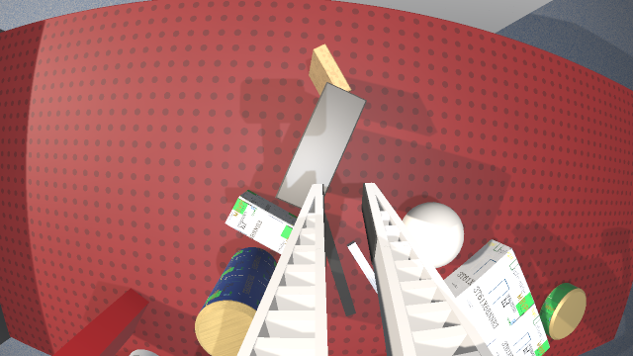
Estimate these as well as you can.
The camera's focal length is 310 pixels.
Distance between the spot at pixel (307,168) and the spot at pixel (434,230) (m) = 0.16
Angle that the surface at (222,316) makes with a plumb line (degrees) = 90
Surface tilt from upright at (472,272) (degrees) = 0
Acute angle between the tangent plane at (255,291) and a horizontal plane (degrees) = 90
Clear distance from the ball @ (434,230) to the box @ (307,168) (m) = 0.10
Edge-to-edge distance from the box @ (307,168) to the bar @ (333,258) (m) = 0.03
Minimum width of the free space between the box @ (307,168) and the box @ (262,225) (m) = 0.03
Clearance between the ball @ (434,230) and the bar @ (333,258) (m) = 0.06
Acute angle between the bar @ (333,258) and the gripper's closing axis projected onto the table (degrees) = 74
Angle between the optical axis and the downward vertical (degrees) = 6
